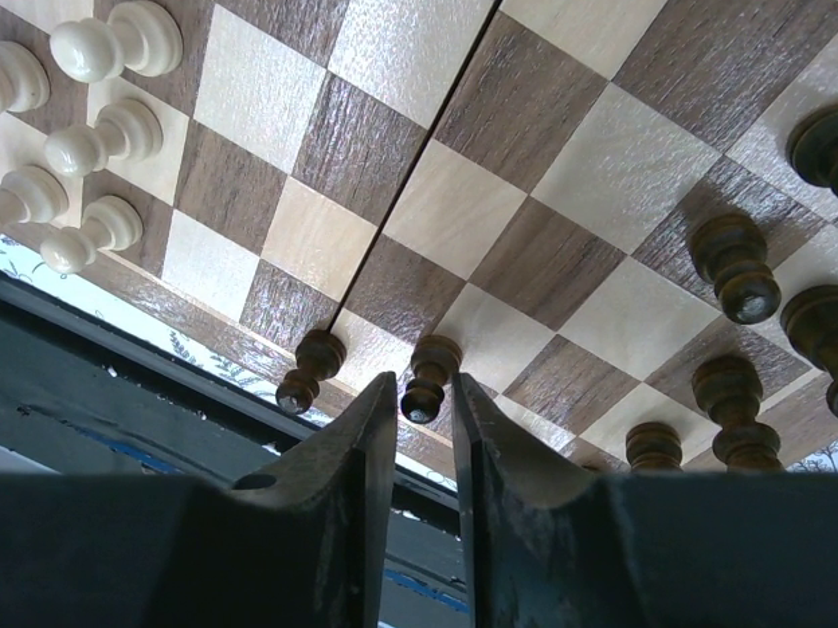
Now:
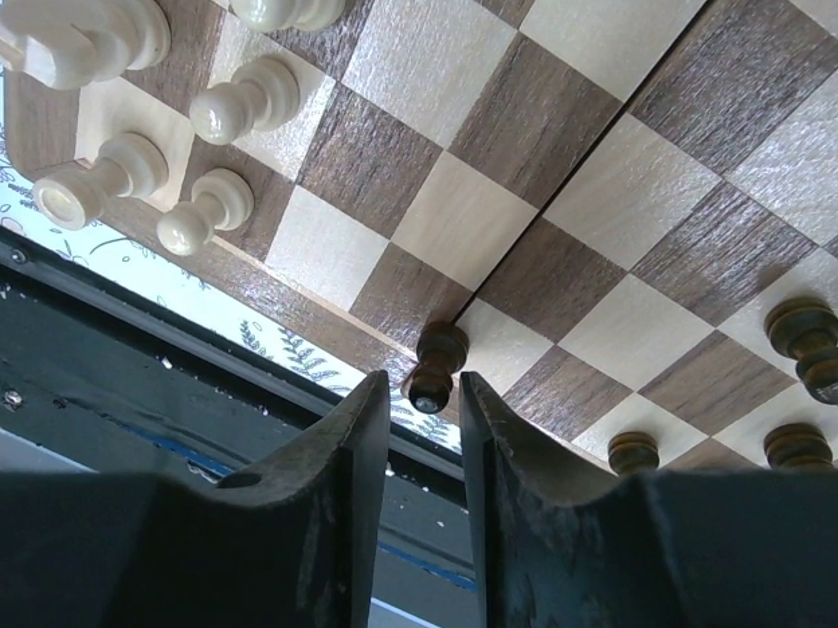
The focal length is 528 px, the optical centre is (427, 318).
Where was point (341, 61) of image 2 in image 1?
[190, 100]
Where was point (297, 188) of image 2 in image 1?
[175, 212]
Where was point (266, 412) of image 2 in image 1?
[204, 417]
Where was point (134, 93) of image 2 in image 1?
[28, 130]
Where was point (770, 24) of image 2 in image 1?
[533, 58]
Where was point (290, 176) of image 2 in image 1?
[168, 201]
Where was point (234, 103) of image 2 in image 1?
[84, 142]
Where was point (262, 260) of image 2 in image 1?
[159, 277]
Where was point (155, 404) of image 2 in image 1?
[107, 410]
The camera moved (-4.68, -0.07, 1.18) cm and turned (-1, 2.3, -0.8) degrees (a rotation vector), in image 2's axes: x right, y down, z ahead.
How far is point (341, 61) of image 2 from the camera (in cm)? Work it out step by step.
In image 1: (190, 100)
Lens distortion: small
Without the rotation = (190, 100) rotated by (1, -2.3, 0.8) degrees = (165, 81)
Parallax in x = 165 - 341 = -176 px
Pixels from centre = 165 - 427 = -262 px
Depth = (focal length · move right - pixels from centre · move ahead) / parallax = (528 · (-4.68) - (-262) · 1.18) / (-176) = (-2471.04 - (-309.16)) / (-176) = -2161.88 / (-176) = 12.3 cm
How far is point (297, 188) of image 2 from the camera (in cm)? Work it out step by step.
In image 1: (175, 212)
Lens distortion: small
Without the rotation = (175, 212) rotated by (1, -2.3, 0.8) degrees = (149, 196)
Parallax in x = 149 - 297 = -148 px
Pixels from centre = 149 - 427 = -278 px
Depth = (focal length · move right - pixels from centre · move ahead) / parallax = (528 · (-4.68) - (-278) · 1.18) / (-148) = (-2471.04 - (-328.04)) / (-148) = -2143 / (-148) = 14.5 cm
